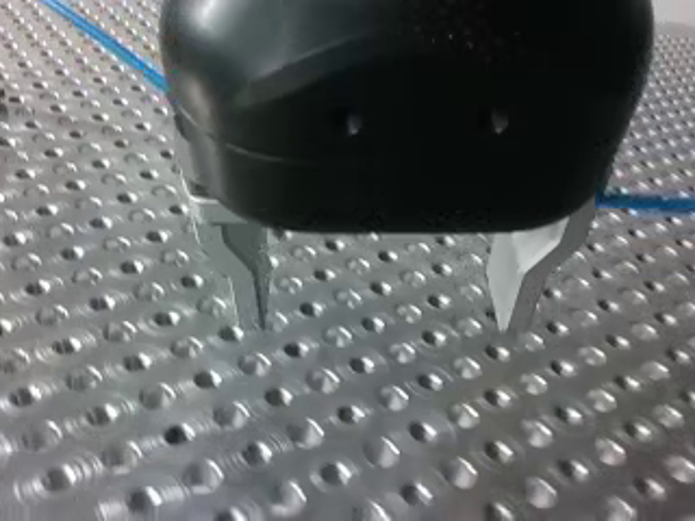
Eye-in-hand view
Operator: How far away does the surface at (24, 385) sit from the point where this was shot, in cm?
Robot: 16.6 centimeters
Operator: distance the surface at (352, 296) and the surface at (24, 385)
Give it in cm.
Robot: 10.1 centimeters
Operator: For this image, determine the depth of the surface at (339, 257). Give it in cm.
Robot: 23.6 centimeters
Operator: Quick one: the surface at (48, 363) or the surface at (140, 281), which is farther out from the camera?
Robot: the surface at (140, 281)
Operator: Depth of the surface at (114, 100) from the viewer, in cm?
Robot: 31.4 centimeters
Operator: depth from camera for the surface at (226, 404)
Give it in cm.
Robot: 17.1 centimeters
Operator: Please determine how far apart the surface at (114, 100) and the surface at (140, 281) are. Give it in cm.
Robot: 14.3 centimeters
Operator: At what distance from the camera does the surface at (352, 296) appear, in cm?
Robot: 21.8 centimeters
